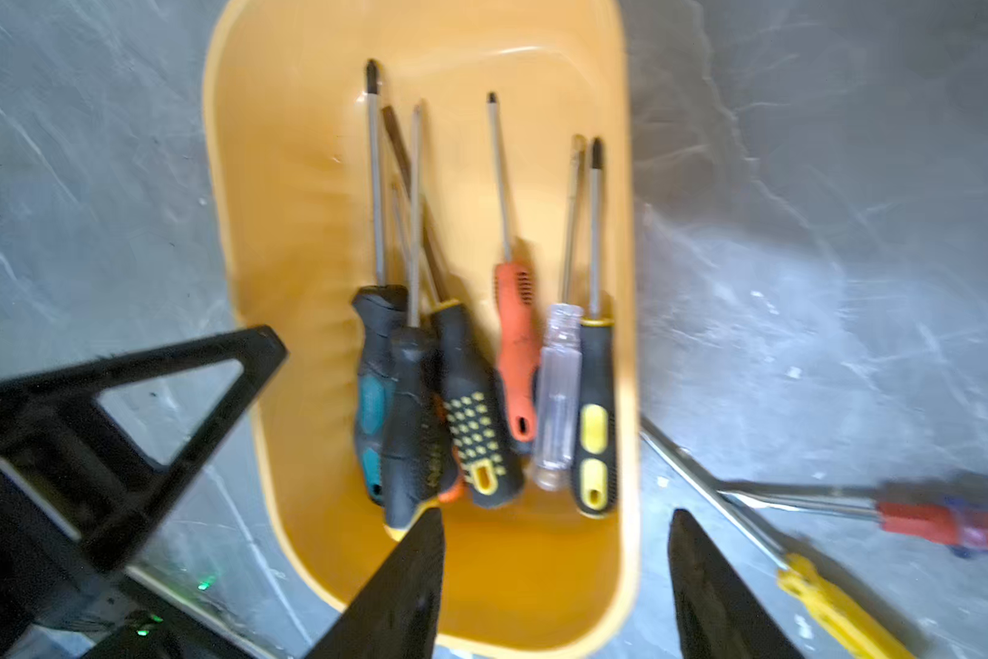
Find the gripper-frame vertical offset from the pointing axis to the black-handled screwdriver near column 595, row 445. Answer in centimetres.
4.1 centimetres down
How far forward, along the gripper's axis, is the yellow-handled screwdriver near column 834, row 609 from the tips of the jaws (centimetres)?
4.0 centimetres
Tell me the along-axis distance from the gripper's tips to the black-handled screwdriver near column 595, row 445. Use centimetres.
6.5 centimetres
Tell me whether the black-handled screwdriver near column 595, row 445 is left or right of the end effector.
right
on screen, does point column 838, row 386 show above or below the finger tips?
above
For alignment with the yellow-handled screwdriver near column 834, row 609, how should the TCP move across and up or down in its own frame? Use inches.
5.0 inches right / 4.1 inches down
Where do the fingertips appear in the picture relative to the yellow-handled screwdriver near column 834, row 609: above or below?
above
